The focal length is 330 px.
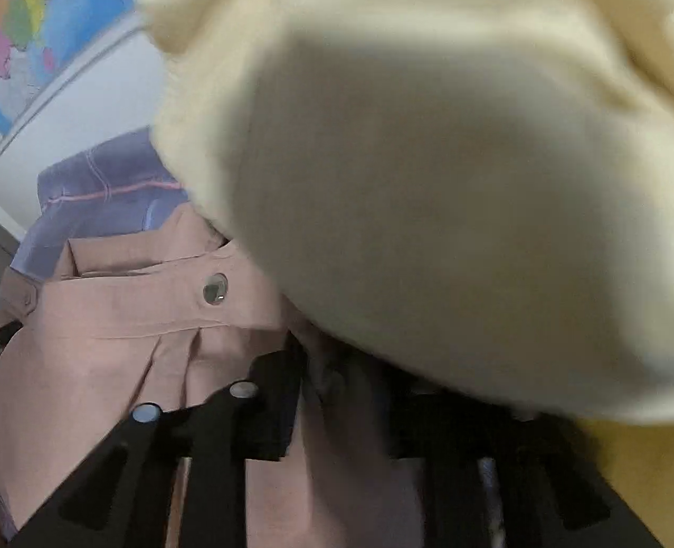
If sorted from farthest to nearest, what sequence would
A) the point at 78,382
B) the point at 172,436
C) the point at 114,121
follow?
1. the point at 114,121
2. the point at 78,382
3. the point at 172,436

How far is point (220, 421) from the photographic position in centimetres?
6.8

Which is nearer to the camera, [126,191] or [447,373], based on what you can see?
[447,373]

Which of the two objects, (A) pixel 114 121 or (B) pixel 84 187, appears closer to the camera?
(A) pixel 114 121

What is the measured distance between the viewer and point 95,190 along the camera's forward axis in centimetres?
33.0

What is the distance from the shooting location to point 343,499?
2.97 inches

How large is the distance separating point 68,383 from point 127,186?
0.240 m

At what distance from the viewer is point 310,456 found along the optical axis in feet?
0.272

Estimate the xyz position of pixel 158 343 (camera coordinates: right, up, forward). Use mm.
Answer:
(-85, -35, 138)

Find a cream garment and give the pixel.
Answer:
[437,168]

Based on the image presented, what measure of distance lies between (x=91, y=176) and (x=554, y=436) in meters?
0.471

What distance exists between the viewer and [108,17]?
143 mm

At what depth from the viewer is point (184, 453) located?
68mm

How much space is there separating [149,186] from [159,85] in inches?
4.25

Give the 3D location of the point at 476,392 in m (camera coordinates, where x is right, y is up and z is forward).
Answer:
(0.032, -0.027, 0.066)

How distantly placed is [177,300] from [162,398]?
0.159 ft

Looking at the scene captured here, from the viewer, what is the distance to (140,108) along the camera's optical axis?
23.2cm

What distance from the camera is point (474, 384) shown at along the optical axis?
6.5 cm
